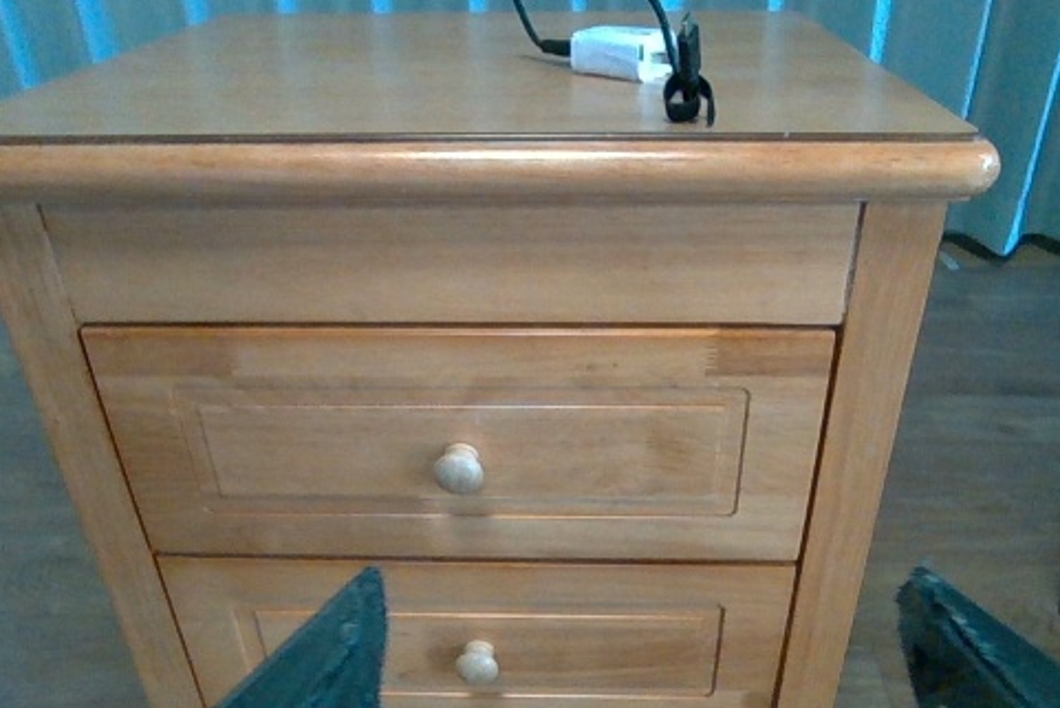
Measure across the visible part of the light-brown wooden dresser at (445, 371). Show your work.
Physical span ≈ 45.7 cm
Endpoints: (4, 317), (896, 428)
Span in the image = √((896 − 4)² + (428 − 317)²) = 899 px
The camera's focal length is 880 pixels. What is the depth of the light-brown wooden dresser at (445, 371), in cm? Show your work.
Distance = focal length × physical span / span in the image = 880 × 45.7 / 899 = 44.7 cm
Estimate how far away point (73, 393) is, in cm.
45.7
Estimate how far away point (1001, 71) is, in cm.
145.4
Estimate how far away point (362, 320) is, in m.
0.43
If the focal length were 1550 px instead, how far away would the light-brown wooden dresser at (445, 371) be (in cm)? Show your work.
Distance = focal length × physical span / span in the image = 1550 × 45.7 / 899 = 78.8 cm
